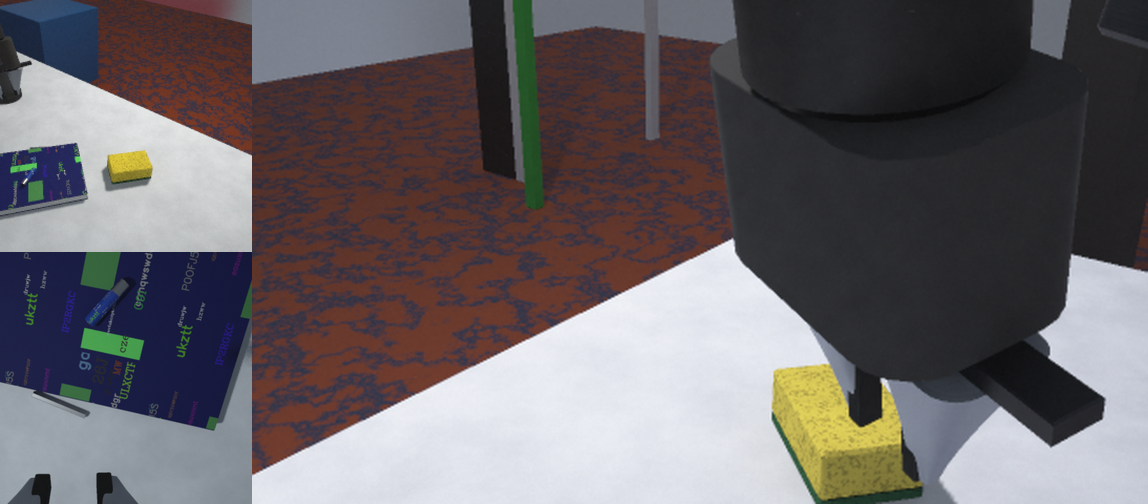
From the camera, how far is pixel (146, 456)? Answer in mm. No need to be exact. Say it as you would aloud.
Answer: Two hundred eighty millimetres
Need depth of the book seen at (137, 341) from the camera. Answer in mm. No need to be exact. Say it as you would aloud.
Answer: Two hundred forty-three millimetres
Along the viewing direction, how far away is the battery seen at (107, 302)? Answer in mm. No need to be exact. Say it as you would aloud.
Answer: Two hundred twenty-five millimetres
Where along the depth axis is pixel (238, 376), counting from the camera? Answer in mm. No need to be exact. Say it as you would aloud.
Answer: Two hundred sixty-eight millimetres
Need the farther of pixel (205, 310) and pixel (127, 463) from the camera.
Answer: Pixel (127, 463)
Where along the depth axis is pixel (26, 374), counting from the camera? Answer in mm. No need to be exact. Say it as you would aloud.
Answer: Two hundred forty-five millimetres
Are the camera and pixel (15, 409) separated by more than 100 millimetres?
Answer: Yes
